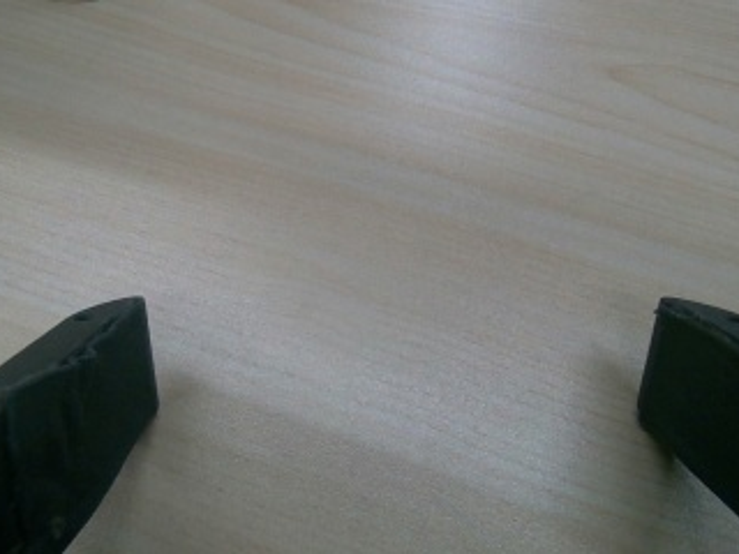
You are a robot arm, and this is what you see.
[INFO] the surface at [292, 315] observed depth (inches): 4.3
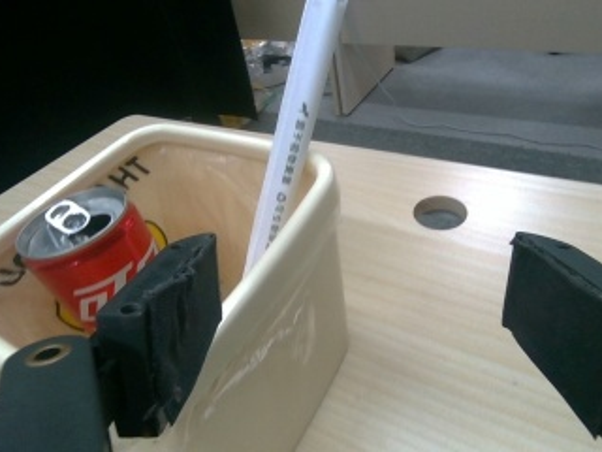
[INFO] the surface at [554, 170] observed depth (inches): 53.3
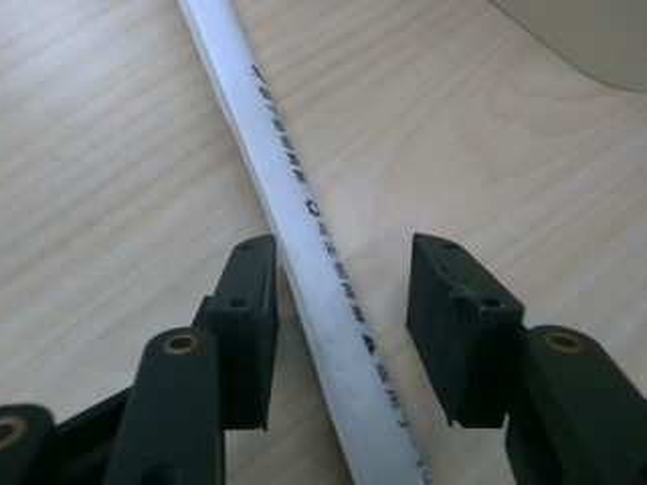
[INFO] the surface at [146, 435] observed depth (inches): 2.0
